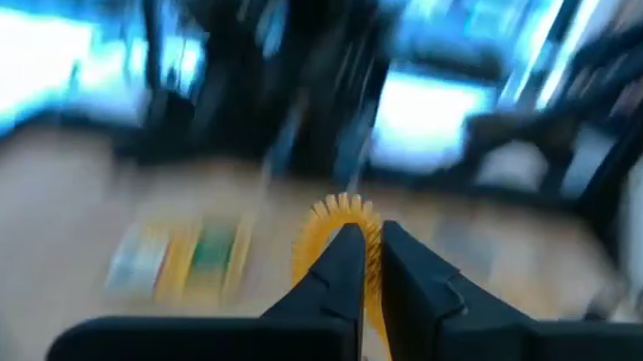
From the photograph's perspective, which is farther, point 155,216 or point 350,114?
point 350,114

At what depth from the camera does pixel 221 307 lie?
334mm

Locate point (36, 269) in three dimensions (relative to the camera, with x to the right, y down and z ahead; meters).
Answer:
(-0.249, 0.078, 0.343)

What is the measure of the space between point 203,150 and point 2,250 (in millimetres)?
233

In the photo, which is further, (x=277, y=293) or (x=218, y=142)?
(x=218, y=142)

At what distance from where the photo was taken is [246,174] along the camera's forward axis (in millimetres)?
498

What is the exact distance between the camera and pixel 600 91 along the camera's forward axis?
41.8 centimetres

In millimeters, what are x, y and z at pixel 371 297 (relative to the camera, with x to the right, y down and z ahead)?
(12, 29, 95)

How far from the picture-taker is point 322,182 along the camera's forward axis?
49.4 centimetres

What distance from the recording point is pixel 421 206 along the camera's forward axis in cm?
49.0

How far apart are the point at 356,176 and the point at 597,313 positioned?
0.951 feet

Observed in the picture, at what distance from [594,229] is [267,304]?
1.350ft

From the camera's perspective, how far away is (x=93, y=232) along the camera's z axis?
15.24 inches

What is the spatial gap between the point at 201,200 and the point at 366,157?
0.716 ft

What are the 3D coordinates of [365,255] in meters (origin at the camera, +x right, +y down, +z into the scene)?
(0.010, 0.017, 0.087)

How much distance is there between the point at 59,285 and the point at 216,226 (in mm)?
144

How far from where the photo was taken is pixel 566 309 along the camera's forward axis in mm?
380

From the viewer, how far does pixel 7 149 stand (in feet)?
1.562

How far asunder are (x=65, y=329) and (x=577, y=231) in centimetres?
56.2

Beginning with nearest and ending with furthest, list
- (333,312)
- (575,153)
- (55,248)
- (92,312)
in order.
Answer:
(333,312) → (92,312) → (55,248) → (575,153)

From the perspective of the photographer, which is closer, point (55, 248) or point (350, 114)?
point (55, 248)

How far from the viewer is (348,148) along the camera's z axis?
0.503m

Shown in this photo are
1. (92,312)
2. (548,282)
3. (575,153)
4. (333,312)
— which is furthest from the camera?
(575,153)
